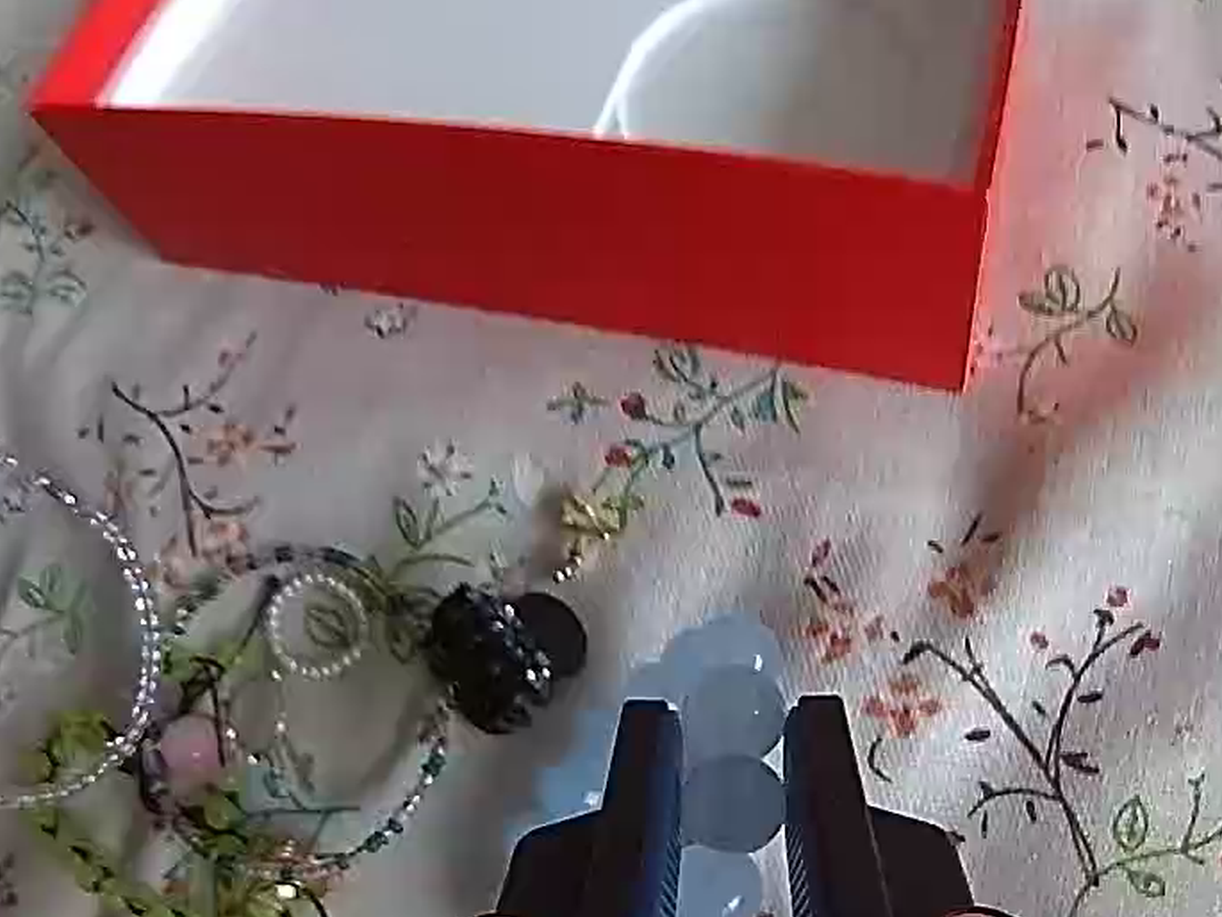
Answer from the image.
**As seen in the frame, should the box at 666,63 be carried up or down to reach the small dark trinket?**
Down.

**For grasp planning: is the width of the small dark trinket less than 4 cm? Reply YES or NO.**
YES.

